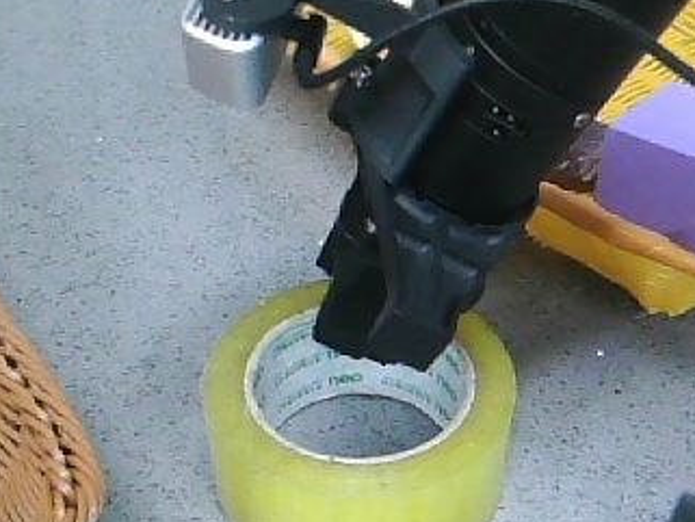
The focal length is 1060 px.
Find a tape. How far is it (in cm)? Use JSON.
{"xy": [388, 516], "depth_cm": 34.9}
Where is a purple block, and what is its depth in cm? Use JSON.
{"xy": [691, 174], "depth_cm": 43.6}
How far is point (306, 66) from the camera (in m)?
0.320
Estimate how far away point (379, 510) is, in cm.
34.6
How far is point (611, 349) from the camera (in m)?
0.463
